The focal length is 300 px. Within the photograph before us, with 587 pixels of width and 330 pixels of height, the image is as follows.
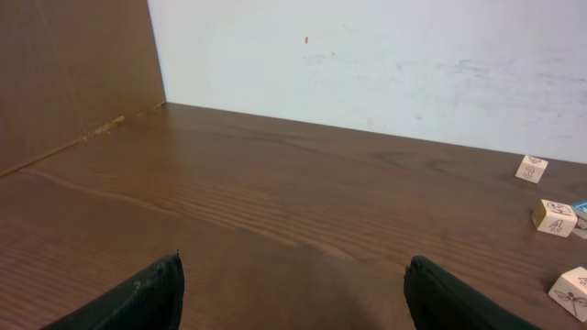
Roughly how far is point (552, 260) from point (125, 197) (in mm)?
526

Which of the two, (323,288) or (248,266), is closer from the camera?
(323,288)

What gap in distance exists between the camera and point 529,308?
273mm

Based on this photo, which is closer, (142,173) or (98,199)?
(98,199)

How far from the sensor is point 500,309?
6.2cm

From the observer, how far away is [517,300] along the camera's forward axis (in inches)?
11.05

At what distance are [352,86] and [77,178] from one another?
491 mm

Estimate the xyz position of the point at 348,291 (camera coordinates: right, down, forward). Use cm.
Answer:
(5.1, 12.0, 28.6)

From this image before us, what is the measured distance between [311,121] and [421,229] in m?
0.352

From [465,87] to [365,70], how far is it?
17.6cm

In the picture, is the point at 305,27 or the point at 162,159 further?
the point at 305,27

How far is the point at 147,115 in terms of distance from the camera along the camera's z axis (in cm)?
66.7

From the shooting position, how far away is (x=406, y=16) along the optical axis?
0.495 metres

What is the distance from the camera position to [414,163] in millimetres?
502

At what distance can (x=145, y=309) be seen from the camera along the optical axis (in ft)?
0.241

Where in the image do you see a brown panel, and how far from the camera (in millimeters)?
(74, 74), 515 millimeters

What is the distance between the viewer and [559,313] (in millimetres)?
270

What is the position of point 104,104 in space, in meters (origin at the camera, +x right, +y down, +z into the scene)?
(-0.376, -0.120, 0.579)
